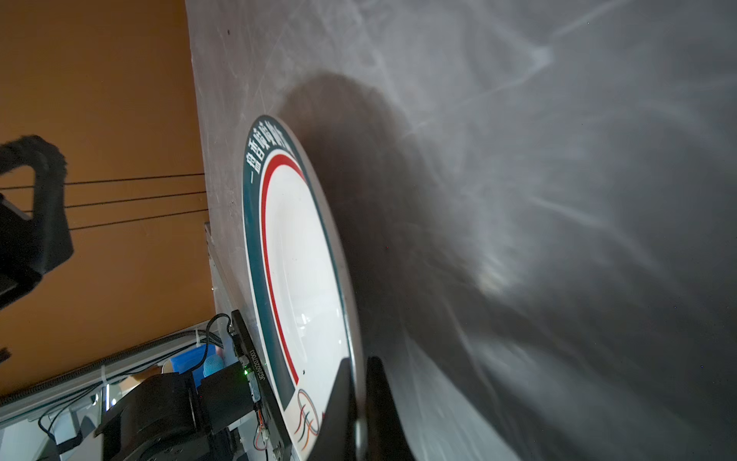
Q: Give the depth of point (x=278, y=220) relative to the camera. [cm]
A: 16.9 cm.
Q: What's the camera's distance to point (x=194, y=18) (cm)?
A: 29.7 cm.
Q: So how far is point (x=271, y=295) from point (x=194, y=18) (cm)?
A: 31.4 cm.
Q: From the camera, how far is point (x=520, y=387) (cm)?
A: 7.2 cm.
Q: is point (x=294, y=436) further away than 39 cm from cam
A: No.
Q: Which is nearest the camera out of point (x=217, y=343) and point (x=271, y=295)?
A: Point (x=271, y=295).
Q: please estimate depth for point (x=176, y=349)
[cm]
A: 60.9 cm.
